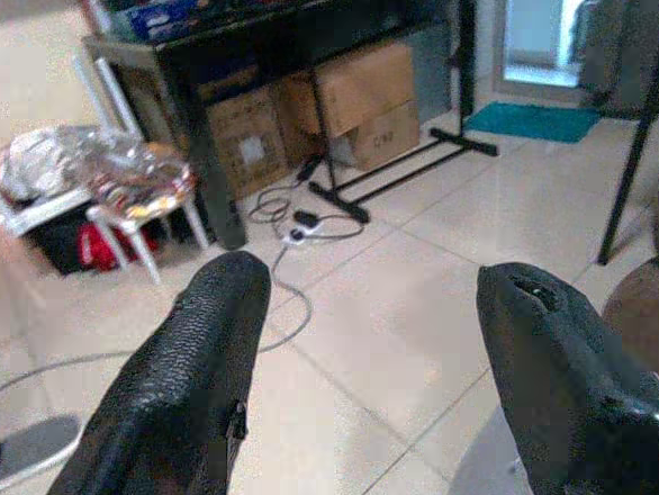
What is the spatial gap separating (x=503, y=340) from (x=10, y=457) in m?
1.289

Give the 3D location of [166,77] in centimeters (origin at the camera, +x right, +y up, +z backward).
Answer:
(-45.1, 47.5, -127.9)

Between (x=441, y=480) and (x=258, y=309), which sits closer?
(x=258, y=309)

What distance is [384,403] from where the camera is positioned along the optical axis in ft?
3.351

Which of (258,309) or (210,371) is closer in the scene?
(210,371)

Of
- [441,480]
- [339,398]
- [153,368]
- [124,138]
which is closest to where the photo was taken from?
[153,368]

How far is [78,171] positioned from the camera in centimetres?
144.4

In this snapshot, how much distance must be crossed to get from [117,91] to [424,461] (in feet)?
4.739

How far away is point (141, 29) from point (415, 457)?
4.864 ft

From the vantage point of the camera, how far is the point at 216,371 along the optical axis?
6.8cm

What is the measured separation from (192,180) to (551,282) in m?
1.458

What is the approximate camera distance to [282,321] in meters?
1.280

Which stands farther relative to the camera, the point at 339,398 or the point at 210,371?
the point at 339,398

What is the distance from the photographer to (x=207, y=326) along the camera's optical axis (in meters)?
0.071

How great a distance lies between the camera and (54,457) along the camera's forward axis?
103.9 centimetres

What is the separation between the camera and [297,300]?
1337 millimetres

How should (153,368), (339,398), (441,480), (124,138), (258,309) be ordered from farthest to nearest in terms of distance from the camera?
1. (124,138)
2. (339,398)
3. (441,480)
4. (258,309)
5. (153,368)

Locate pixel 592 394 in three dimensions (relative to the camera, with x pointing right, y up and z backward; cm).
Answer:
(3.5, -2.0, -6.1)

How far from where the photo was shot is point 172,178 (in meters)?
1.403

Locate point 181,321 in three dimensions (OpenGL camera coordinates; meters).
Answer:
(-0.022, -0.011, -0.070)

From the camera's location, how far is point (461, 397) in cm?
99.9

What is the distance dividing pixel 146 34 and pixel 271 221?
28.52 inches
